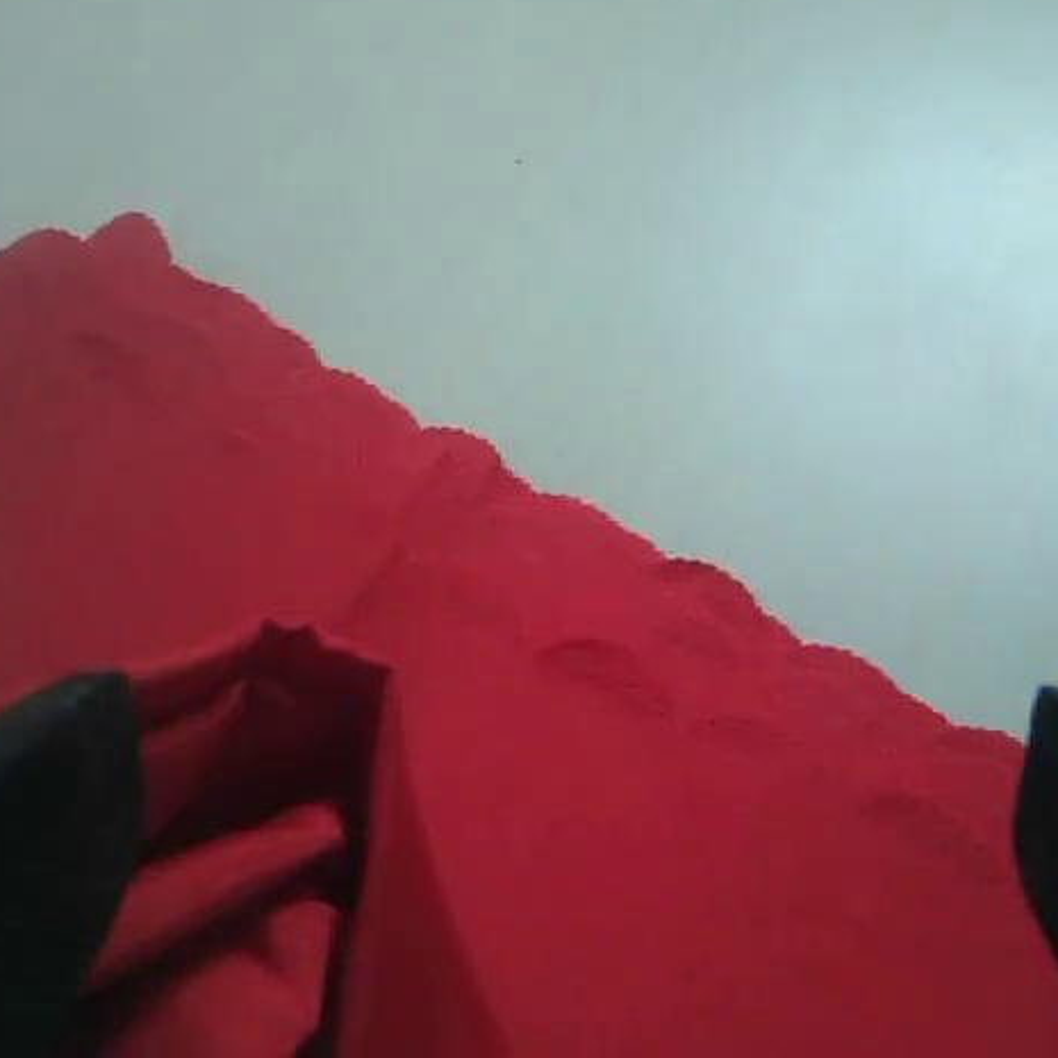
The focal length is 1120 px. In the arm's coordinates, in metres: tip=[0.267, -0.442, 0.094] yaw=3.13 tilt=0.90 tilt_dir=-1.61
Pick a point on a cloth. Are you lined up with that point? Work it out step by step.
Cloth: at (610, 742)
Going straight down, the gripper lands at: (563, 930)
Offset right in the picture: about 0.009 m
Offset up in the picture: about 0.036 m
Picture right, in the arm's axes = (cos(yaw), sin(yaw)) = (cos(3.13), sin(3.13)) = (-1.000, 0.012)
Picture up, in the arm's axes = (-sin(yaw), cos(yaw)) = (-0.012, -1.000)
Move = offset right * picture right + offset up * picture up = 0.009 * (-1.000, 0.012) + 0.036 * (-0.012, -1.000) = (-0.009, -0.036) m
Target = tip + move = (0.267, -0.442) + (-0.009, -0.036) = (0.258, -0.478) m
Distance to move = sqrt((-0.009)^2 + (-0.036)^2) = 0.037 m
Lined up (within 0.02 m)? 0.037 >= 0.02, so no
